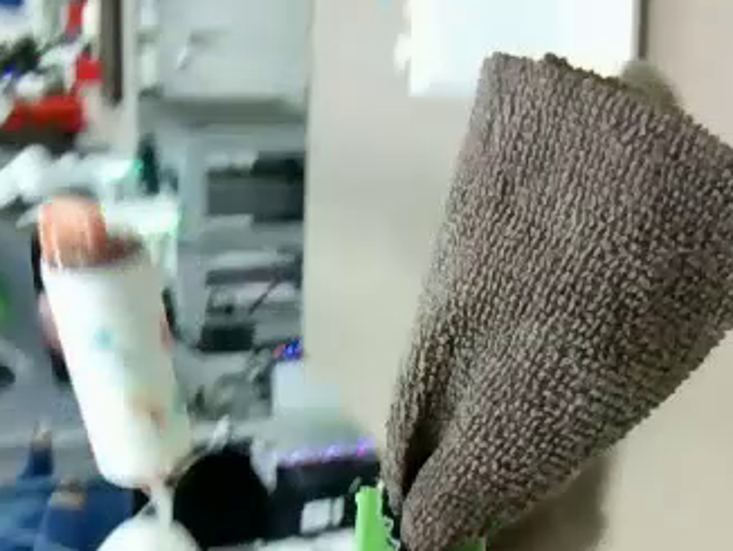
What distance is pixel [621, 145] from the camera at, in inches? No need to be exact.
Approximately 4 inches.

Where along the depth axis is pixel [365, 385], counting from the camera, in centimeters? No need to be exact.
Approximately 76 centimeters.

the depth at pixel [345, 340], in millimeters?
Approximately 795 millimeters.

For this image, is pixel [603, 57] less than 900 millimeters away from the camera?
Yes.

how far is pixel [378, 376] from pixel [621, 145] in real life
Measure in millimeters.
Approximately 639 millimeters.

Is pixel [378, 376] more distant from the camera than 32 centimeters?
Yes.

